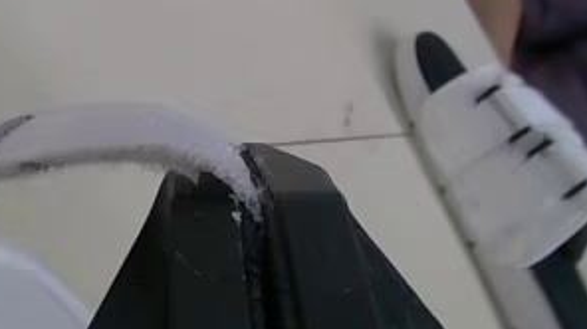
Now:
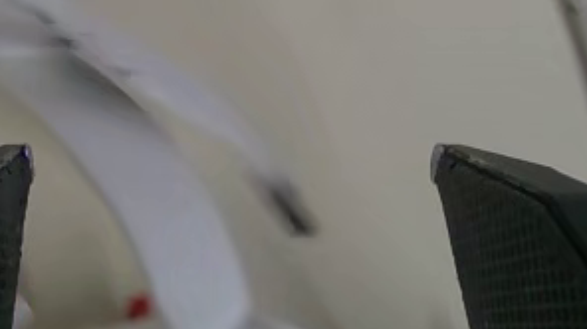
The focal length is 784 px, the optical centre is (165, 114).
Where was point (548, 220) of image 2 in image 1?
on the gripper
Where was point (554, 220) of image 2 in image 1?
on the gripper
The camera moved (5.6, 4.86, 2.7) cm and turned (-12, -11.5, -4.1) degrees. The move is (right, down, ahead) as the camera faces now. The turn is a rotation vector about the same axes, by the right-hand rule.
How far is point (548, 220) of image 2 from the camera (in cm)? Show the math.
Same point in image 1: it moves with the camera, so can't triangulate
Depth ~ 7.5 cm
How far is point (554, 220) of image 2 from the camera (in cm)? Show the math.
Same point in image 1: it moves with the camera, so can't triangulate
Depth ~ 7.4 cm
